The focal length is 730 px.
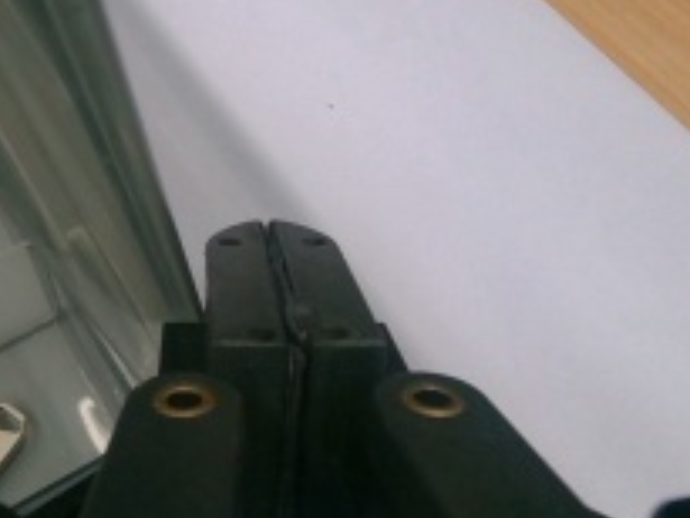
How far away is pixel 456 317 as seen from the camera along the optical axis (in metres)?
0.207

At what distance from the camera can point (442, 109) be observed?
24.2 cm

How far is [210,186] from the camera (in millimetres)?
211

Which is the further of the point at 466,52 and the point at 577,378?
the point at 466,52

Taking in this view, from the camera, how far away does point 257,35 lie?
0.243m

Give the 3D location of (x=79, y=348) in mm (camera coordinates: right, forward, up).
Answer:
(-67, 179, -23)

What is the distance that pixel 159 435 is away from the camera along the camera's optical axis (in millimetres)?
65

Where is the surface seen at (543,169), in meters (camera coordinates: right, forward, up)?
(0.059, 0.237, 0.027)

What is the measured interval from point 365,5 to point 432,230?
0.091m

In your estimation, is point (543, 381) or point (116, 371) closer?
point (116, 371)

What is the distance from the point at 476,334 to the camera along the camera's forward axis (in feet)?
0.676

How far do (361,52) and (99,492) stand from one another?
8.29 inches

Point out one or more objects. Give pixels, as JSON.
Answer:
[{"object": "box wall", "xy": [48, 99]}]

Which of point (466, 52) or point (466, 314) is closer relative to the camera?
point (466, 314)

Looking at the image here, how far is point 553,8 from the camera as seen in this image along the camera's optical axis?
0.302 m

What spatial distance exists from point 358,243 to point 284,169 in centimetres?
3.2

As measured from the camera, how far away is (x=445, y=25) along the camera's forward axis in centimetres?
26.0

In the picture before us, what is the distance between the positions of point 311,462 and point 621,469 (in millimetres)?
137
